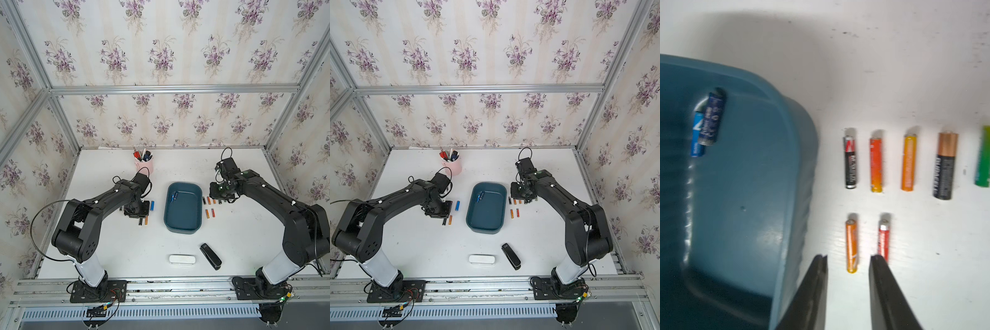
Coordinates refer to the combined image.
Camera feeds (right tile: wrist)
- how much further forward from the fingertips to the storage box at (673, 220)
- 102 mm
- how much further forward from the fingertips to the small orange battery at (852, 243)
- 68 mm
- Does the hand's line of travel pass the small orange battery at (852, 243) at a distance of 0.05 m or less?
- nope
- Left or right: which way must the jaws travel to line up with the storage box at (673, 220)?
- left
